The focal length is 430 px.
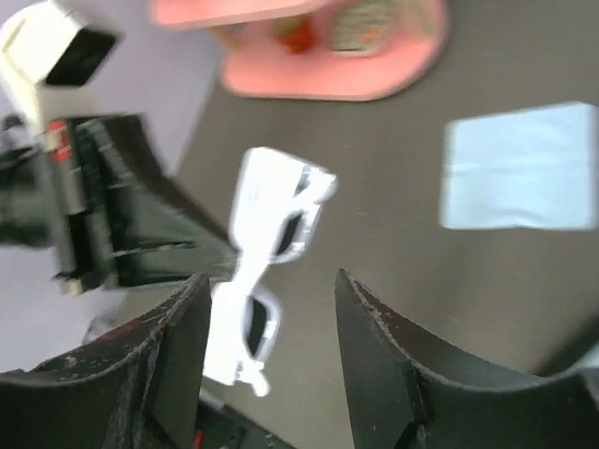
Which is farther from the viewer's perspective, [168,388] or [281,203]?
[281,203]

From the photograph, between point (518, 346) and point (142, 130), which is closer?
point (142, 130)

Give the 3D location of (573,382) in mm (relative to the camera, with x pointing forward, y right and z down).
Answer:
(36, 23, 13)

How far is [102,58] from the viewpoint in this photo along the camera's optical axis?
0.24 meters

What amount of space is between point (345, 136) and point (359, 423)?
52.5 centimetres

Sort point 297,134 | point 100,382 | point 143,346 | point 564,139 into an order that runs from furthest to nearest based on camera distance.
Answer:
point 297,134
point 564,139
point 143,346
point 100,382

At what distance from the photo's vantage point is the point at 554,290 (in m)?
0.40

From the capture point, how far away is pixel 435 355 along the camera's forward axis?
0.271 feet

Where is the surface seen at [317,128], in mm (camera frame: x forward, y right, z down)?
(633, 26, -142)

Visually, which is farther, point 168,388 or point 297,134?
point 297,134

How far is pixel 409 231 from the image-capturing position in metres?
0.50

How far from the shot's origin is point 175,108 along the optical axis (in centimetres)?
82.4

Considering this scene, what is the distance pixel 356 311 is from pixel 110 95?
0.74m

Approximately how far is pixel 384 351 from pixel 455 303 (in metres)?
0.39

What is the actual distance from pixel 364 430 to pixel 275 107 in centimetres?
64.8

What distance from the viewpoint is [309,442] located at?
47.8cm

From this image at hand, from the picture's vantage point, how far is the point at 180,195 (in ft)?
0.84

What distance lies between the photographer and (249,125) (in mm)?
721

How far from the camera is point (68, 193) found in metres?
0.22

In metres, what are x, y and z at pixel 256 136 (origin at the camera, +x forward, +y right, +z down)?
(0.701, -0.071, -0.145)

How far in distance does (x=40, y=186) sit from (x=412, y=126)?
0.44 metres

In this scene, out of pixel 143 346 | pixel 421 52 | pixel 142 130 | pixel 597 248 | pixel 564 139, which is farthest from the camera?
pixel 421 52

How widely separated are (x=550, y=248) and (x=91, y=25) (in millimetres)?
420
